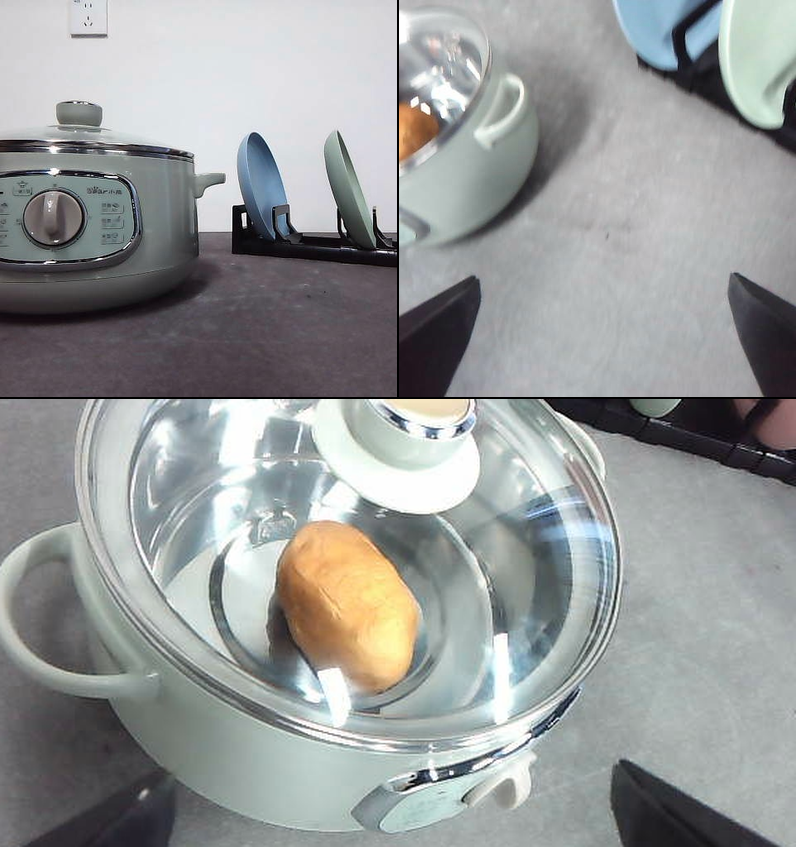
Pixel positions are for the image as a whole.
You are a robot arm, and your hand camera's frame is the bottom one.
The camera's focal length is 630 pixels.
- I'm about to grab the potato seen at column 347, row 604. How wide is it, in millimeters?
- Just about 66 millimeters.
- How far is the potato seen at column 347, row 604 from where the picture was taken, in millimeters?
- The depth is 293 millimeters.
